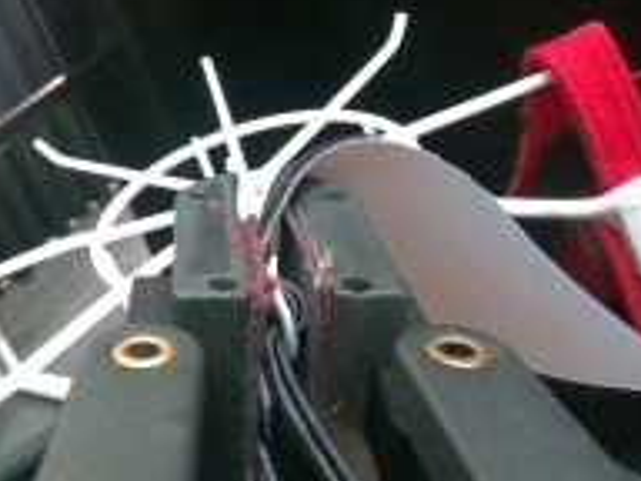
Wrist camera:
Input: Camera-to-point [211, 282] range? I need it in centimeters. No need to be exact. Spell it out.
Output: eight centimetres
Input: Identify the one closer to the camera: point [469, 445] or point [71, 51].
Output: point [469, 445]
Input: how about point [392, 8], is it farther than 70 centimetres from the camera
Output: yes
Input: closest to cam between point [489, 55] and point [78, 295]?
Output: point [489, 55]
